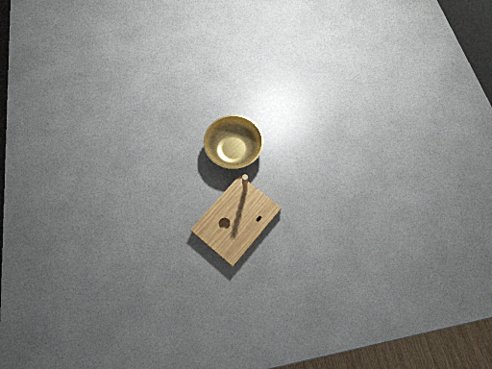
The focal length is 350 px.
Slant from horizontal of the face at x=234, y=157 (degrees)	2 deg
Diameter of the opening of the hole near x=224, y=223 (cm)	2 centimeters
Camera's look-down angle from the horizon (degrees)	70 deg
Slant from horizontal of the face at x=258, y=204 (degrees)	0 deg
